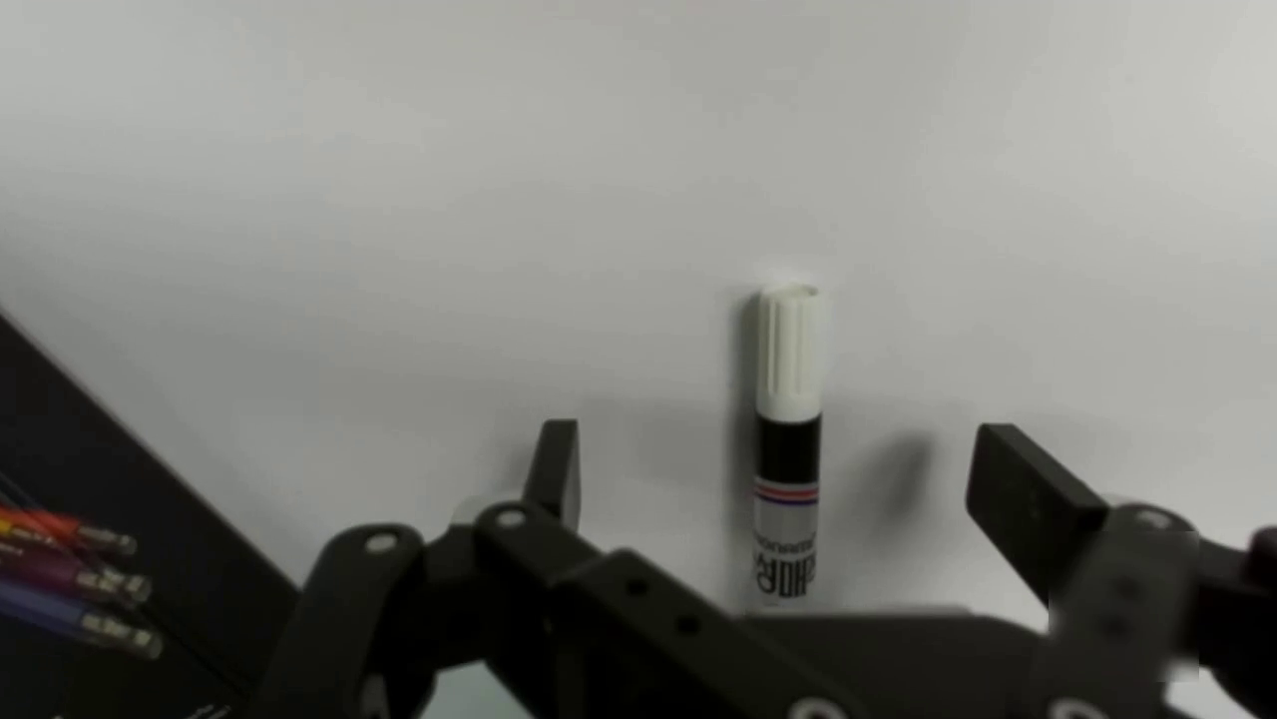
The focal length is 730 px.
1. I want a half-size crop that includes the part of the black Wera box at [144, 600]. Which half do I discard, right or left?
Right
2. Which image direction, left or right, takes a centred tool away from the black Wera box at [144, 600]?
Right
